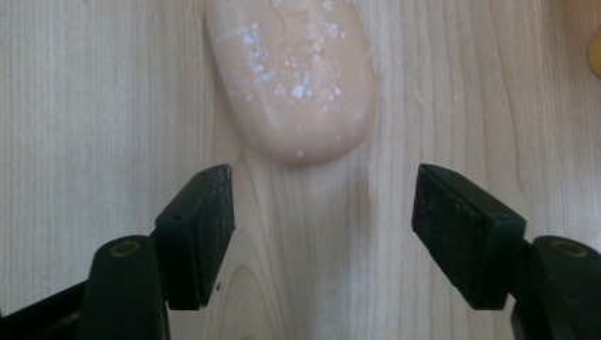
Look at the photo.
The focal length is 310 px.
nearer of pixel (217, 208) and pixel (567, 109):
pixel (217, 208)
pixel of the bread roll:
(289, 74)
